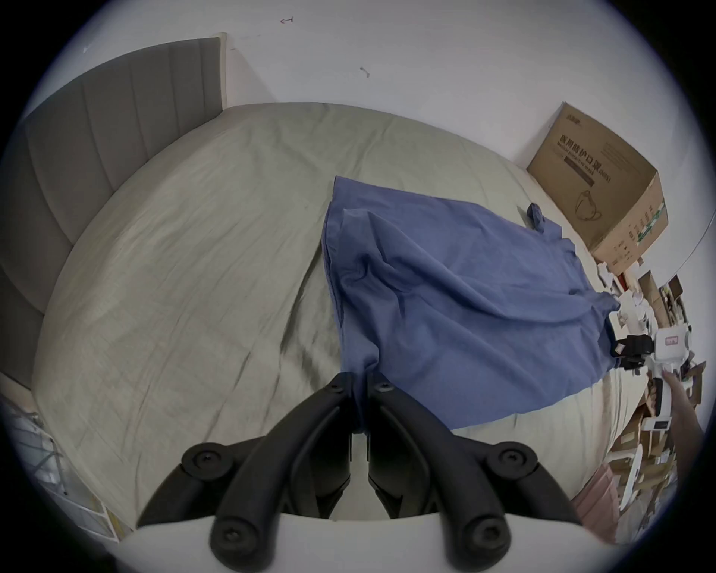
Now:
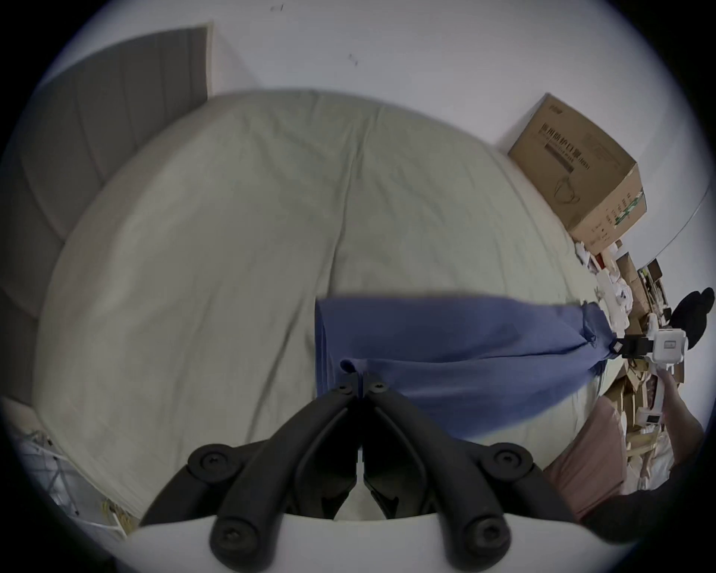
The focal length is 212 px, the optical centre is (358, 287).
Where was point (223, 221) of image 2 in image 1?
[204, 236]
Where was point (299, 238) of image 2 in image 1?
[272, 257]
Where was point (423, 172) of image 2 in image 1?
[428, 185]
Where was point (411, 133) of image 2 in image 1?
[420, 145]
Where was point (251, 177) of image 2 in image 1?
[240, 190]
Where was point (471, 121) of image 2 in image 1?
[487, 135]
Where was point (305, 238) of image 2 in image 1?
[279, 257]
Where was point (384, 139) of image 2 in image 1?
[389, 151]
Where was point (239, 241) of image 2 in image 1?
[214, 257]
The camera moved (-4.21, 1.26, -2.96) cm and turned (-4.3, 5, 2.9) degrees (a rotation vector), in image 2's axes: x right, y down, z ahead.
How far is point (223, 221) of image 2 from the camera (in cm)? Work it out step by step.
Same point in image 1: (204, 236)
Lens distortion: too large to triangulate
Estimated depth: about 21.1 cm
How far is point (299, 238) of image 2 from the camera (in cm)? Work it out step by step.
Same point in image 1: (272, 257)
Lens distortion: small
With the camera's turn undone = (272, 257) rotated by (4.3, -5, -2.9) degrees = (246, 244)
Disparity in x = 246 - 299 = -53 px
Pixels from centre = 246 - 358 = -112 px
Depth = (focal length * move right - pixels from centre * move ahead) / disparity = (212 * (-4.21) - (-112) * (-2.96)) / (-53) = (-892.52 - 331.52) / (-53) = -1224.04 / (-53) = 23.1 cm
